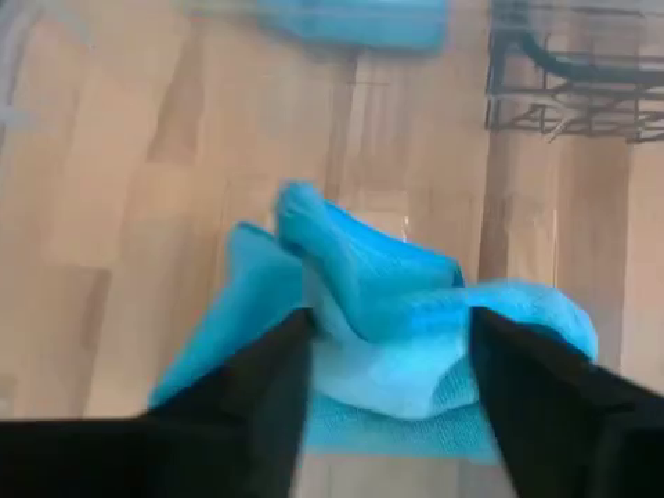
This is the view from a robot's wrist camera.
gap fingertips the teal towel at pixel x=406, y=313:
0.4 centimeters
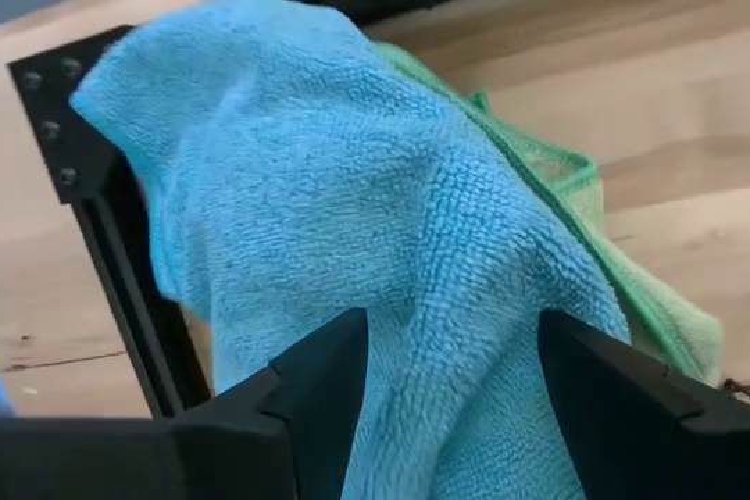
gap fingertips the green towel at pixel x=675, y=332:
6.9 centimeters
